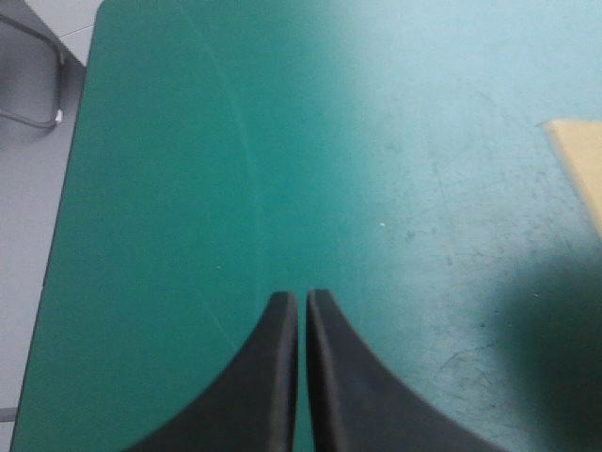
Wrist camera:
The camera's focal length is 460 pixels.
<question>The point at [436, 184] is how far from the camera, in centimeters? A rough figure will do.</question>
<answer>36</answer>
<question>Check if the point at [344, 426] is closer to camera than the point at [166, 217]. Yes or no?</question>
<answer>Yes</answer>
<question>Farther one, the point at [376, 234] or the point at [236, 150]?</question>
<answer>point at [236, 150]</answer>
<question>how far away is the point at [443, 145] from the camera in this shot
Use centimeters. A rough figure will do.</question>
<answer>38</answer>
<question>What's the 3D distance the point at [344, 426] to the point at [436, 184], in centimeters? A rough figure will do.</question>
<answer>32</answer>
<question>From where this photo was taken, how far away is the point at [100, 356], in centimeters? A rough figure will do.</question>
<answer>37</answer>
